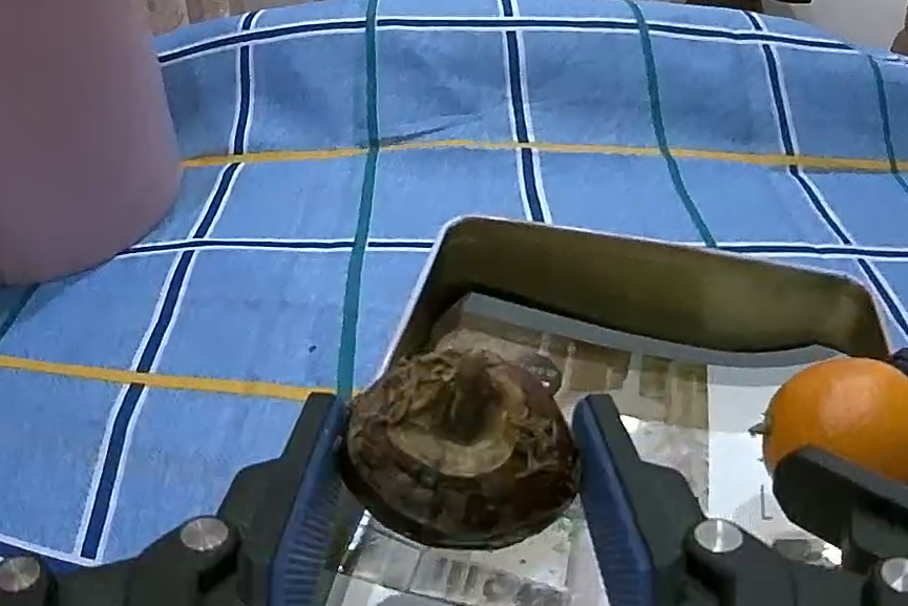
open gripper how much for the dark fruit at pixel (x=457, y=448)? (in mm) 39 millimeters
